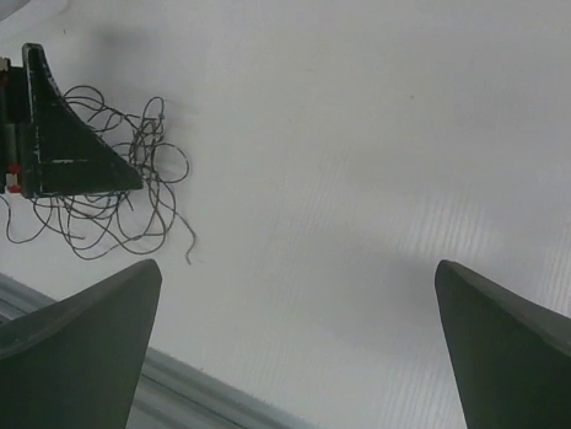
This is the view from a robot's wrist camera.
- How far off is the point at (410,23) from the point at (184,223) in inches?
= 10
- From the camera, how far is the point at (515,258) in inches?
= 12
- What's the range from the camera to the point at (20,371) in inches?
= 3
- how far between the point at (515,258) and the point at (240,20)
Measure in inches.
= 12
